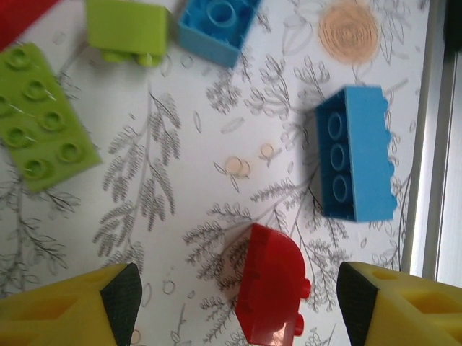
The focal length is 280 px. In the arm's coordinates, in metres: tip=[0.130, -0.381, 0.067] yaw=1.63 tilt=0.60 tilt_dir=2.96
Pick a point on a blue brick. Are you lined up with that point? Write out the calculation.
Blue brick: pixel (354, 136)
Going straight down, the gripper lands at: (222, 252)
Gap right in the picture ≈ 0.057 m
Gap up in the picture ≈ 0.055 m
Picture right, in the arm's axes = (cos(yaw), sin(yaw)) = (cos(1.63), sin(1.63)) = (-0.059, 0.998)
Picture up, in the arm's axes = (-sin(yaw), cos(yaw)) = (-0.998, -0.059)
Move = gap right × picture right + gap up × picture up = 0.057 × (-0.059, 0.998) + 0.055 × (-0.998, -0.059) = (-0.058, 0.054) m
New position = tip + move = (0.130, -0.381) + (-0.058, 0.054) = (0.072, -0.327) m
Distance to move = √((-0.058)² + 0.054²) = 0.079 m
Lined up (within 0.02 m)? 0.079 ≥ 0.02, so no
